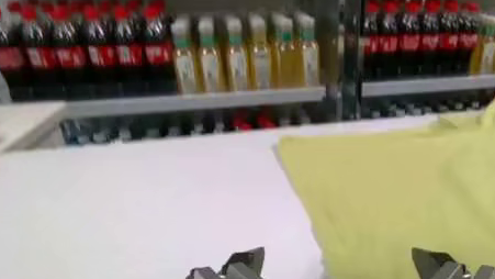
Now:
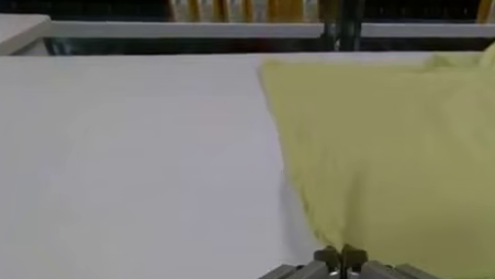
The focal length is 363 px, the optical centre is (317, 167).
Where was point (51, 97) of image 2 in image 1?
[74, 190]
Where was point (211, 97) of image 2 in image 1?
[229, 179]
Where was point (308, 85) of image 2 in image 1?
[322, 159]
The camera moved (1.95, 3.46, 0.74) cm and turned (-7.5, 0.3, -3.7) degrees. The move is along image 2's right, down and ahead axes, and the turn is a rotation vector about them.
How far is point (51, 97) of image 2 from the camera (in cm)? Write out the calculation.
In image 1: (74, 190)
Lens distortion: small
With the camera's turn undone = (74, 190) rotated by (7.5, -0.3, 3.7) degrees = (71, 127)
Parallax in y = 127 - 97 = 30 px
Pixels from centre = 127 - 167 = -40 px
Depth = (focal length · move down - pixels from centre · move ahead) / parallax = (363 · 3.46 - (-40) · 0.74) / 30 = (1255.98 - (-29.6)) / 30 = 1285.58 / 30 = 42.9 cm
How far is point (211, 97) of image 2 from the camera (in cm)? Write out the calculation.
In image 1: (229, 179)
Lens distortion: small
With the camera's turn undone = (229, 179) rotated by (7.5, -0.3, 3.7) degrees = (227, 126)
Parallax in y = 126 - 97 = 29 px
Pixels from centre = 126 - 167 = -41 px
Depth = (focal length · move down - pixels from centre · move ahead) / parallax = (363 · 3.46 - (-41) · 0.74) / 29 = (1255.98 - (-30.34)) / 29 = 1286.32 / 29 = 44.4 cm
